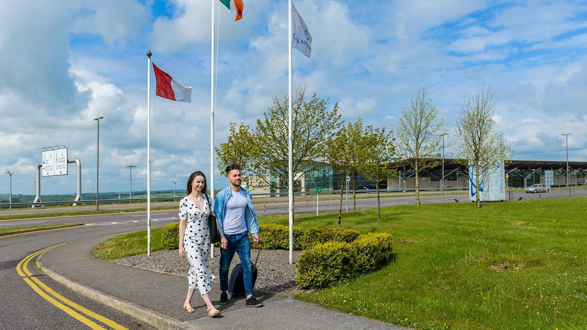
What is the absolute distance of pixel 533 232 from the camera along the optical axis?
11312 millimetres

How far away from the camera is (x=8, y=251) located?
13.8 m

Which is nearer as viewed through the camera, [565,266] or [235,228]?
[235,228]

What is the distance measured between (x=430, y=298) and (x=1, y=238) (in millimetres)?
20070

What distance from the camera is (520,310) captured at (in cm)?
495

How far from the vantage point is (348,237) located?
360 inches

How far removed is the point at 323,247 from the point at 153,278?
3.76 meters

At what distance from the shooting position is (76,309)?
6.09m

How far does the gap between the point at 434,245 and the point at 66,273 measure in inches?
357

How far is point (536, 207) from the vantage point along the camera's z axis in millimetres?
22156

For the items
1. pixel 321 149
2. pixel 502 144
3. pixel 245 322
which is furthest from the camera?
pixel 502 144

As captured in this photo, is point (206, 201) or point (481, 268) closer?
point (206, 201)

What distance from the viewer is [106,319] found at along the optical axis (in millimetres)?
5574

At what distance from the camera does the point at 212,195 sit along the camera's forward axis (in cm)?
754

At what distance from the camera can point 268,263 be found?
877 centimetres

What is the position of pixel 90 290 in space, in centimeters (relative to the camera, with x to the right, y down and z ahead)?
(-372, 230, 690)

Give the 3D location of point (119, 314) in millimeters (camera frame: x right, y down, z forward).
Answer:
(-2672, 2301, 5793)

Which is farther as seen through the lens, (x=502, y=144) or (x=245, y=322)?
(x=502, y=144)

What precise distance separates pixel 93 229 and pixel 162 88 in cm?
1439

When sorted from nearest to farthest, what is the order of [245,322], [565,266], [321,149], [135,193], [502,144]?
[245,322] → [565,266] → [321,149] → [502,144] → [135,193]

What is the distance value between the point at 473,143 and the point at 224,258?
24.0m

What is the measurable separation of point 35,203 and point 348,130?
1397 inches

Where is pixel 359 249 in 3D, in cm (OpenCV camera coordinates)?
(126, 162, 722)
